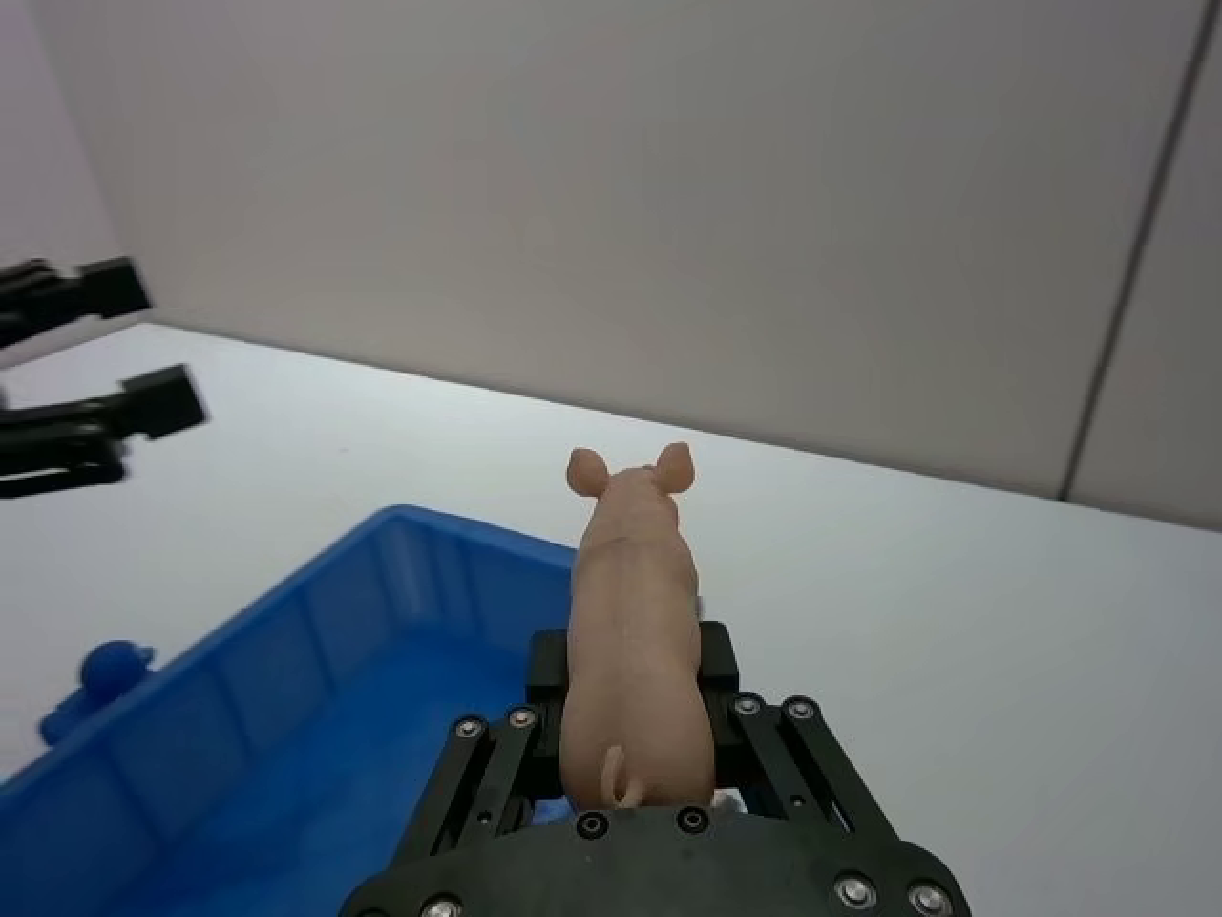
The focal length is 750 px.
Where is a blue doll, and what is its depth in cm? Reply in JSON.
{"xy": [96, 677], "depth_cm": 33.6}
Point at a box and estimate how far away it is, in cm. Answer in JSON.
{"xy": [289, 709], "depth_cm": 34.0}
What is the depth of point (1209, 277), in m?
0.403
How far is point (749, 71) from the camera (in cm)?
46.2
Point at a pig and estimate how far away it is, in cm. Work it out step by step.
Pixel: (631, 575)
Endpoints: (570, 629), (697, 624)
Size in pixels = √((697 - 570)² + (629 - 624)²) = 127 px
Real size ≈ 2.6 cm
Distance from the camera = focal length × real size / size in pixels = 750 × 2.6 / 127 = 15.4 cm
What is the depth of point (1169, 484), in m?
0.461
